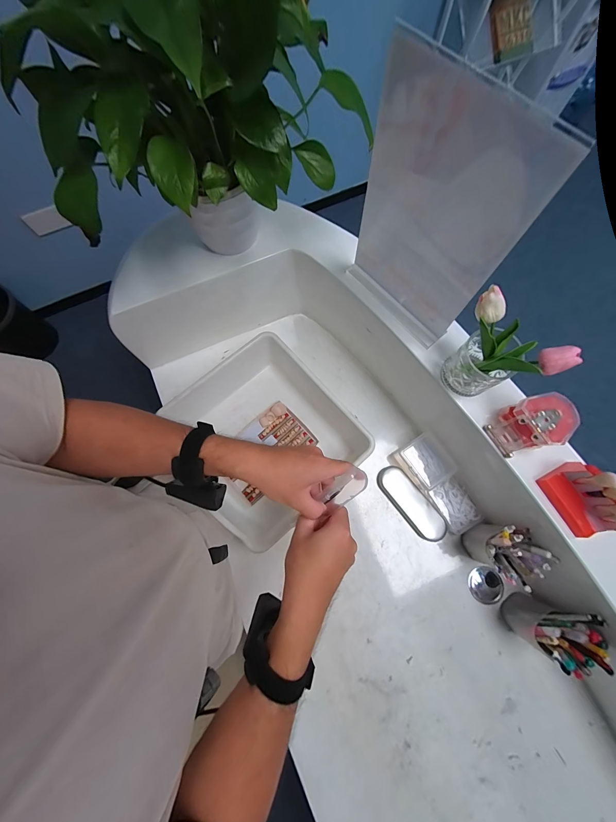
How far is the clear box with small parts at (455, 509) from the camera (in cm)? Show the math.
Edges: (439, 483), (469, 529)
Actual span ≈ 11.3 cm
Apparent span = √((469 - 439)² + (529 - 483)²) = 55 px
Focal length ≈ 300 px
Distance = focal length · actual span / apparent span = 300 · 11.3 / 55 = 61.6 cm
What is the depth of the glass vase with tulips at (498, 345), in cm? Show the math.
Edges: (483, 291), (579, 365)
Actual span ≈ 17.6 cm
Apparent span = √((579 - 483)² + (365 - 291)²) = 121 px
Distance = focal length · actual span / apparent span = 300 · 17.6 / 121 = 43.6 cm
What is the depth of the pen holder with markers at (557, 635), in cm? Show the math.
Edges: (500, 617), (608, 650)
Actual span ≈ 19.2 cm
Apparent span = √((608 - 500)² + (650 - 617)²) = 113 px
Distance = focal length · actual span / apparent span = 300 · 19.2 / 113 = 51.0 cm
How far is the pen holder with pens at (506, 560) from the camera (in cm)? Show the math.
Edges: (471, 527), (546, 576)
Actual span ≈ 16.2 cm
Apparent span = √((546 - 471)² + (576 - 527)²) = 90 px
Distance = focal length · actual span / apparent span = 300 · 16.2 / 90 = 54.0 cm
